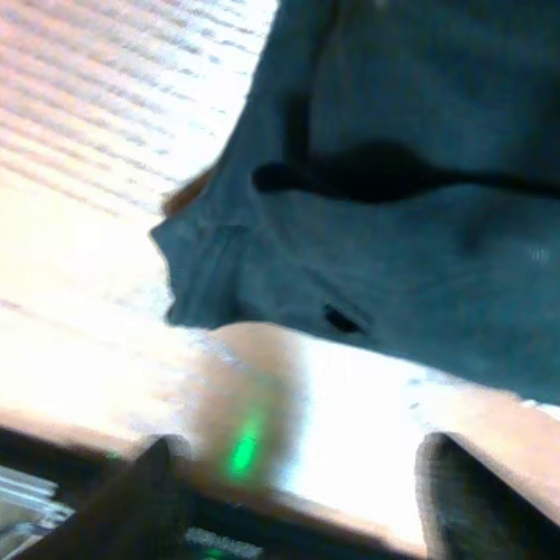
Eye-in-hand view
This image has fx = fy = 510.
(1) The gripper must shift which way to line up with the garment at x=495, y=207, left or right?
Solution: Right
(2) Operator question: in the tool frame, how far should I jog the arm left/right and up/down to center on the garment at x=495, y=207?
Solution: 4.2 cm to the right, 3.9 cm up
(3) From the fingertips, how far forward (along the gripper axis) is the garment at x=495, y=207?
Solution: 3.4 cm
